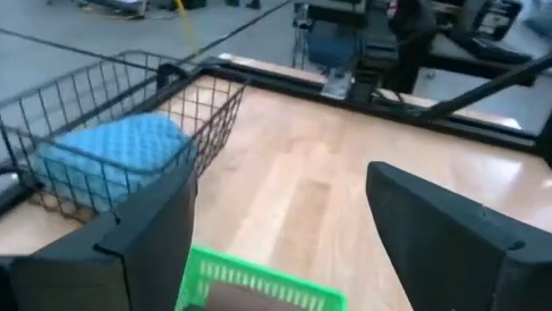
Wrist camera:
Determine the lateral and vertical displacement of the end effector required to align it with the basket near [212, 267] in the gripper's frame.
Move the gripper 45 mm left and 199 mm down.
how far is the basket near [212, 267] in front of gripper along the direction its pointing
Estimated 175 mm.
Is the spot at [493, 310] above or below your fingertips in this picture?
The spot at [493, 310] appears below the fingertips in the picture.
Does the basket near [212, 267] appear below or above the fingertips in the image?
The basket near [212, 267] appears below the fingertips in the image.
